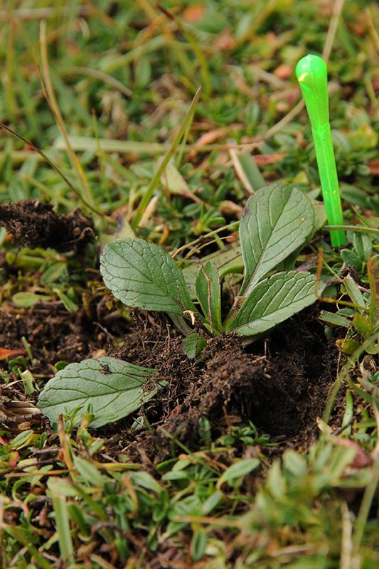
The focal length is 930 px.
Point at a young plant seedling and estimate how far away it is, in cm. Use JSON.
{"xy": [194, 307], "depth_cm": 26.9}
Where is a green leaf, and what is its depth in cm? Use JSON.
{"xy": [97, 390], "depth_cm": 26.4}
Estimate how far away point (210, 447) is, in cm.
24.8
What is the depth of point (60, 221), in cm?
30.0
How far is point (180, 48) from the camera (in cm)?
38.3
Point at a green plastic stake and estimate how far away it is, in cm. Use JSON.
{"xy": [321, 137], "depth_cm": 27.0}
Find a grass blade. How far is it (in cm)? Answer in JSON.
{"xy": [165, 161], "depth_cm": 29.2}
